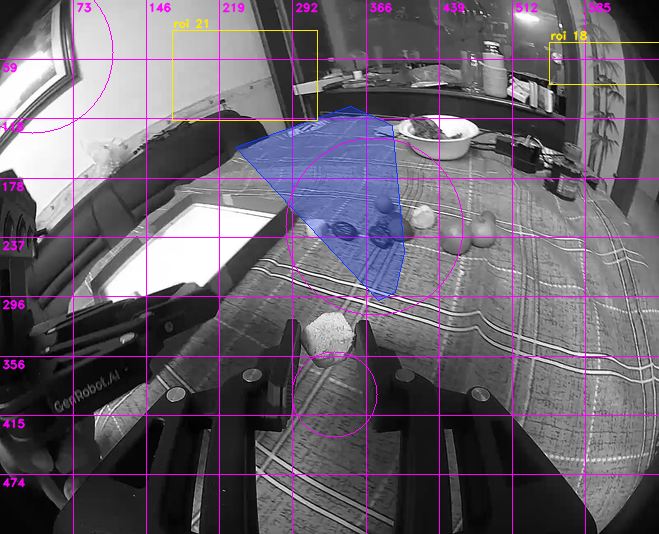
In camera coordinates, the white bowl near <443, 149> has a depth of 14 inches.
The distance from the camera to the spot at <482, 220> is 8 inches.
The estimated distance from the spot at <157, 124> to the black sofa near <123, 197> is 20 inches.
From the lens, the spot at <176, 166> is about 42 inches away.
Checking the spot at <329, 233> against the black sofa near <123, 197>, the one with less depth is the spot at <329, 233>.
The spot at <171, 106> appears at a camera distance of 41 inches.
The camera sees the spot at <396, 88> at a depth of 27 inches.
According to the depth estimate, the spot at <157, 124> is 41 inches from the camera.
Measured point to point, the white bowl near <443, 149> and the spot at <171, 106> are 59 inches apart.
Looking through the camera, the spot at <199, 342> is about 8 inches away.
